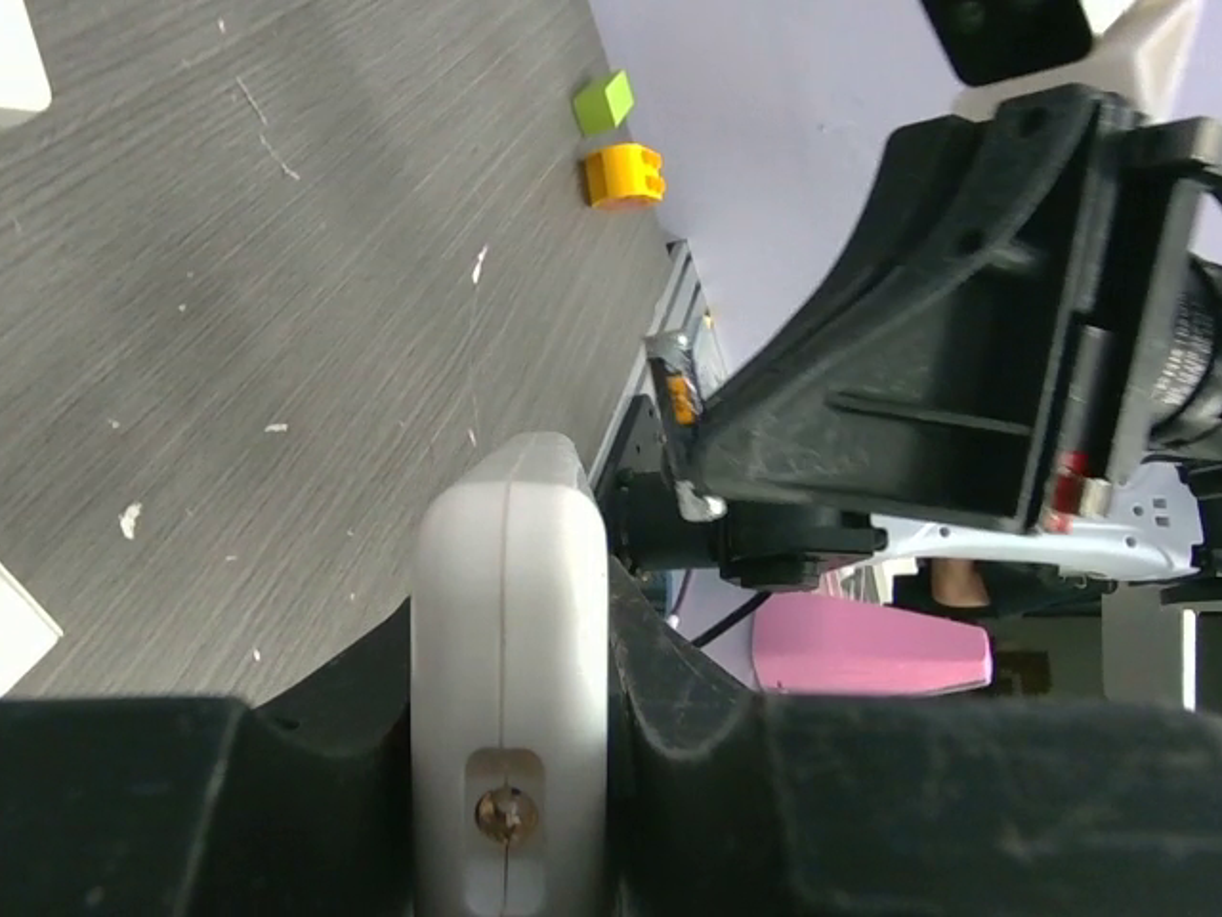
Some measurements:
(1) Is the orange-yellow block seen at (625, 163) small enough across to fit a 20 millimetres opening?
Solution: no
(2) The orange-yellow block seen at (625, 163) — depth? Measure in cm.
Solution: Estimated at 52.9 centimetres.
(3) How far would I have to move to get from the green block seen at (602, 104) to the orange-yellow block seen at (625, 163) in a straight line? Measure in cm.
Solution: Looks like 4.4 centimetres.
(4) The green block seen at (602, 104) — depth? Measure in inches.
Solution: It's about 21.0 inches away.
